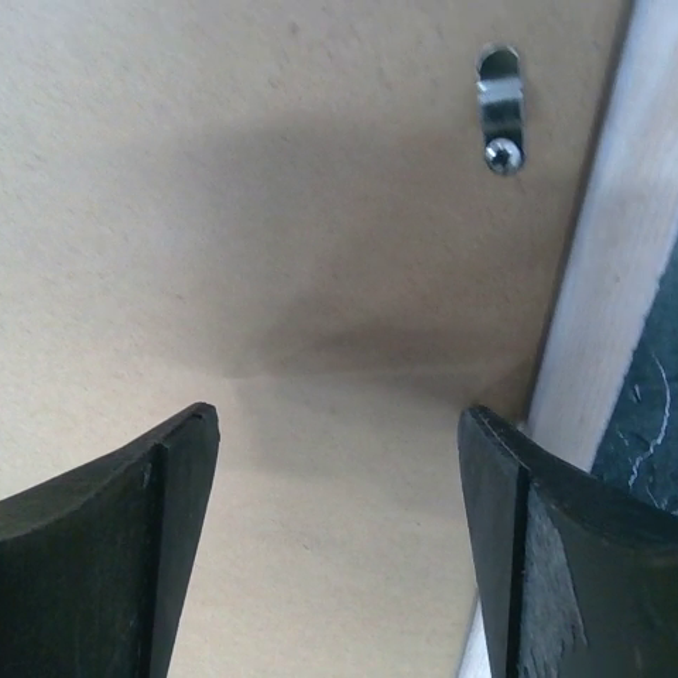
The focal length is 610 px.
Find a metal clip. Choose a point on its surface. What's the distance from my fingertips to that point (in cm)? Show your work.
Where the fingertips would meet: pixel (334, 417), depth ≈ 14.9 cm
Metal clip: pixel (500, 84), depth ≈ 11.5 cm
Ahead = object depth - fingertip depth = 11.5 - 14.9 = -3.4 cm
Right of the fingertips ≈ 3.3 cm
Down from the fingertips ≈ -6.7 cm
Distance = √(ahead² + right² + down²) = √((-3.4)² + 3.3² + (-6.7)²) = 8.2 cm
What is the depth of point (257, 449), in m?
0.188
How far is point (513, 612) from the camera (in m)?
0.096
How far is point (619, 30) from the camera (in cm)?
10.7
